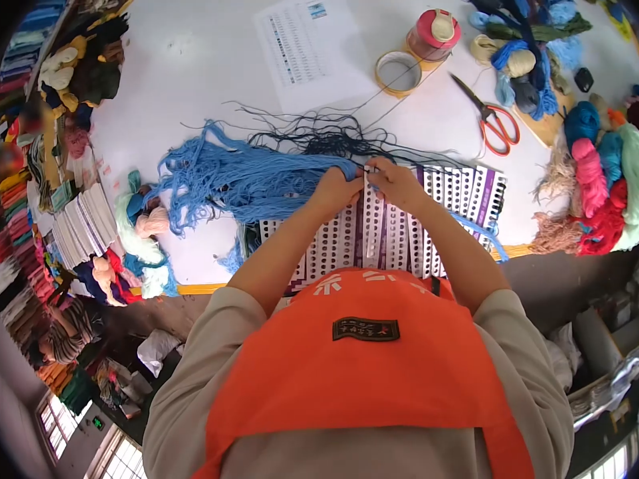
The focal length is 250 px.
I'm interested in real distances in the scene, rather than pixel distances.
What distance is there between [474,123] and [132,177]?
990 mm

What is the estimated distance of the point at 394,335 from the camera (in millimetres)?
201

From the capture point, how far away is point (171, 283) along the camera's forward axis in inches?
32.14

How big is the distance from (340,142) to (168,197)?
0.541m

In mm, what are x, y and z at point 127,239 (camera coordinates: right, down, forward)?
(-653, -4, 647)

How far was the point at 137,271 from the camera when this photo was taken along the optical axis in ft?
2.608

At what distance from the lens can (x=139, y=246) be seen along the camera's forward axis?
2.201ft

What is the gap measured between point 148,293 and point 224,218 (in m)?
0.552

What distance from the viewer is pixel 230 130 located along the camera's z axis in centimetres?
52.7

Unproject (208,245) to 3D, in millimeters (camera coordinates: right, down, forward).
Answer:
(-341, 18, 701)

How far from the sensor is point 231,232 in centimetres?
65.6

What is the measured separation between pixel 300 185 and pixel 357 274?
0.285 meters

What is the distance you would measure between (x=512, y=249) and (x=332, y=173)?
506 mm

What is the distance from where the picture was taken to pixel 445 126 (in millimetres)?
428

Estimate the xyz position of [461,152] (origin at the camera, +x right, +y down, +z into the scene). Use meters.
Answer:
(0.302, -0.190, 0.442)

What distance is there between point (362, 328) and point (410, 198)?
0.264 m

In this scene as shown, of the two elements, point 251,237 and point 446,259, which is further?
point 251,237

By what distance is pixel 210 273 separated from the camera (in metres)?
0.755

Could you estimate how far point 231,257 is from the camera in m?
0.688
